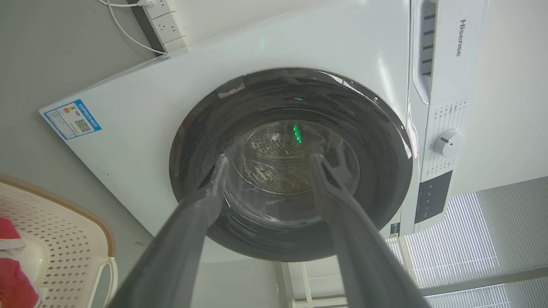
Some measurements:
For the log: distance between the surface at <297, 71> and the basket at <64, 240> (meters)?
I'd say 0.528 m.
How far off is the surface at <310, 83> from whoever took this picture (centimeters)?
33.2 cm, roughly.
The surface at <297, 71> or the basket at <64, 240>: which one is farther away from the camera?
The basket at <64, 240>, it's more distant.
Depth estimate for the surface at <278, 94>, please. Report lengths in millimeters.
It's 347 mm away.
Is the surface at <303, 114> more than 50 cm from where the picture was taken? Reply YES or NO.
NO.
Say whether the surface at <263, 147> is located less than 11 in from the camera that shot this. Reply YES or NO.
NO.
